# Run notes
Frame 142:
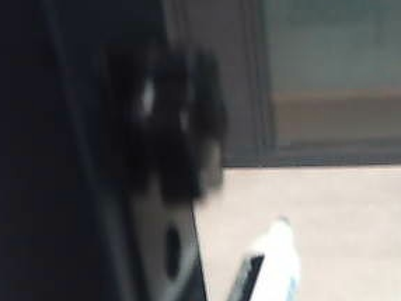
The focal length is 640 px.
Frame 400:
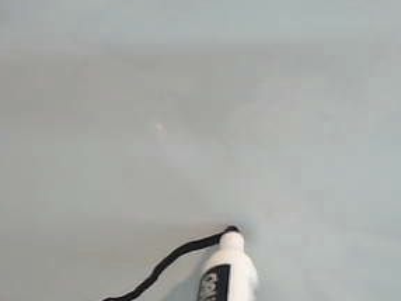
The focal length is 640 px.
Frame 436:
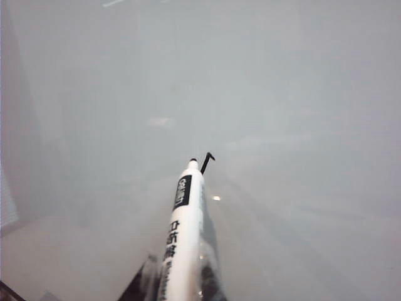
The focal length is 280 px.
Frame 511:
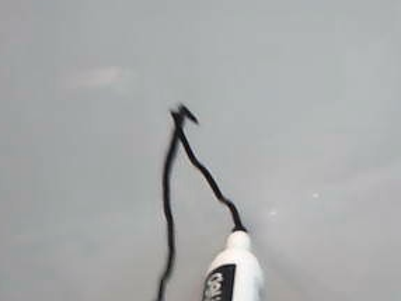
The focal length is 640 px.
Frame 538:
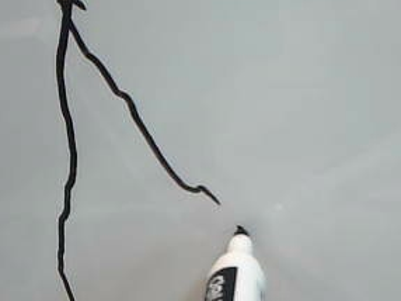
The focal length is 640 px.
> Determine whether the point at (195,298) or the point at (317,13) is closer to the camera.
the point at (317,13)
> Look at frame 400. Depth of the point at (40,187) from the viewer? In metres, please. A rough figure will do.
0.2 m
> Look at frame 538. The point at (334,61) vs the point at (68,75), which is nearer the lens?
the point at (334,61)
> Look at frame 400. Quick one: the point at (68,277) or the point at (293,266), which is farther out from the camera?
the point at (68,277)
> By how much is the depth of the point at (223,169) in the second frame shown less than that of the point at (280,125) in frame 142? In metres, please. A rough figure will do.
2.1 m
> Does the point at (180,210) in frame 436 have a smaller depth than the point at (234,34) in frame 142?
yes
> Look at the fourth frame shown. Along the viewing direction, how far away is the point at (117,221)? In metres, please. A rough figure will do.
0.2 m
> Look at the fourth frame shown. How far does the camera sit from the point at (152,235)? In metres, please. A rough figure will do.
0.2 m
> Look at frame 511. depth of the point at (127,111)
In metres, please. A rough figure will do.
0.2 m
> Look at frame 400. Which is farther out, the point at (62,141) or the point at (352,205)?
the point at (62,141)
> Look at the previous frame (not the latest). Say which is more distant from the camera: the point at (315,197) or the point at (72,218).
the point at (72,218)
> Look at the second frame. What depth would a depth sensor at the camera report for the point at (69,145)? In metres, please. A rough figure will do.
0.2 m
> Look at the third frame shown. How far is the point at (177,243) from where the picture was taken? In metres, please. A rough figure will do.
0.1 m
